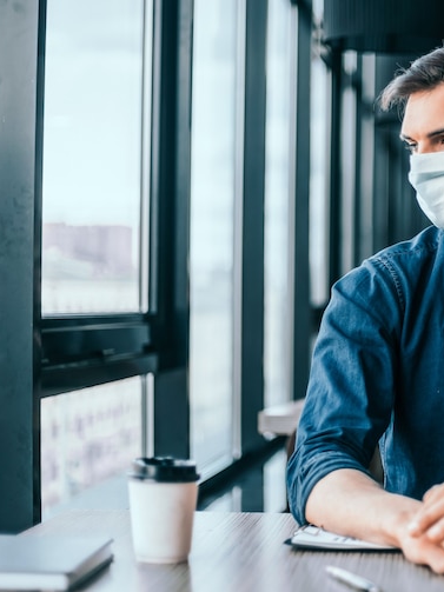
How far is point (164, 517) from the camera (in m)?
1.091
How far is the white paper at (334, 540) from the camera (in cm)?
116.8
